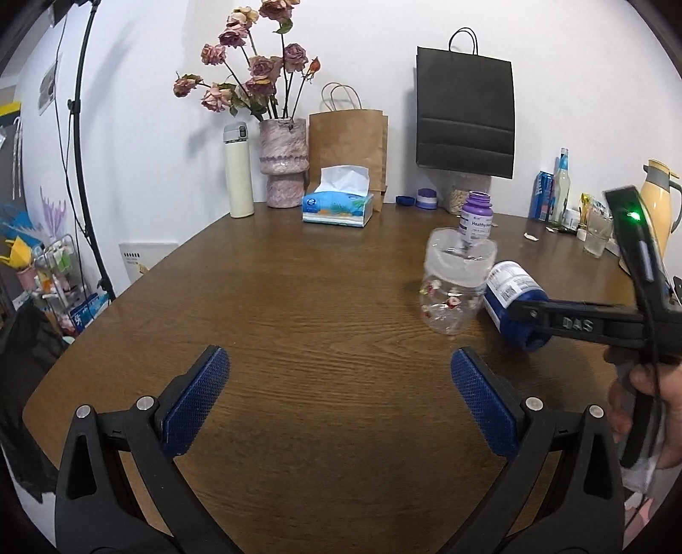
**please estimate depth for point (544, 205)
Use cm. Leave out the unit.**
62.6

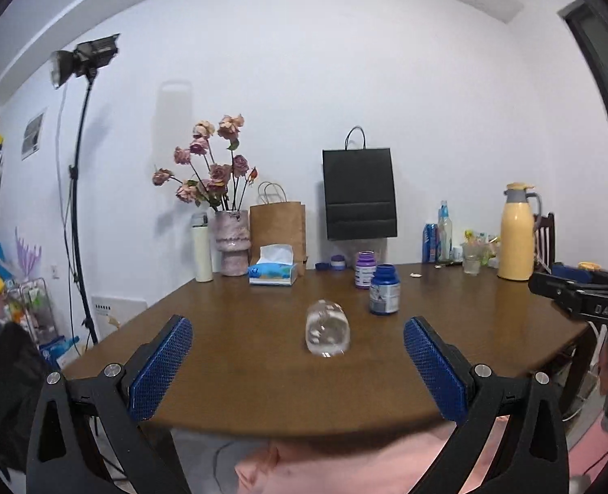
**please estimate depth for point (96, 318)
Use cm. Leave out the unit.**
100.2

